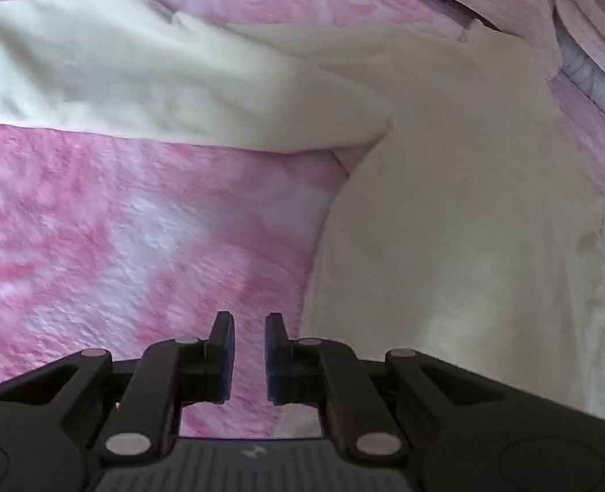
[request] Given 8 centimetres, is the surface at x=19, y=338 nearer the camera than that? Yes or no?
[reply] no
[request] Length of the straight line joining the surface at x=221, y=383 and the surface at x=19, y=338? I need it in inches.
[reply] 4 inches
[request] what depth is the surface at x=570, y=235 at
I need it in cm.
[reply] 34 centimetres
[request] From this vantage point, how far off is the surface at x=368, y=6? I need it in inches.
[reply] 13 inches
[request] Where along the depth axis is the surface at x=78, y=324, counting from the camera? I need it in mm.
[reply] 147 millimetres
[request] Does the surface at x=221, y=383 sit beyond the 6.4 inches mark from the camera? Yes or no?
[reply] no
